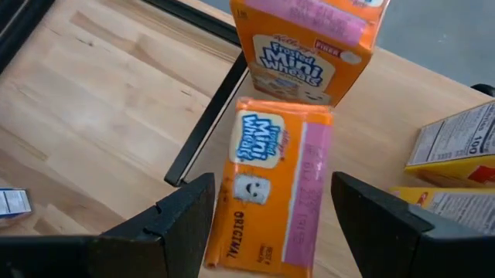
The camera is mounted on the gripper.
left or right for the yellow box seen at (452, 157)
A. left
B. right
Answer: B. right
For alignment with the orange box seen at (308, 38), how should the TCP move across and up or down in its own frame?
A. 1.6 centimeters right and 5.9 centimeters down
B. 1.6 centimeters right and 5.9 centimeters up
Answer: B. 1.6 centimeters right and 5.9 centimeters up
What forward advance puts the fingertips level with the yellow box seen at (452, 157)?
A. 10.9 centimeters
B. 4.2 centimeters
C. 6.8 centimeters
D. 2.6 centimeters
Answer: B. 4.2 centimeters
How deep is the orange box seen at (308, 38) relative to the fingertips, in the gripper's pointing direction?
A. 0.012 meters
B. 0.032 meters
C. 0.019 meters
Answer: B. 0.032 meters
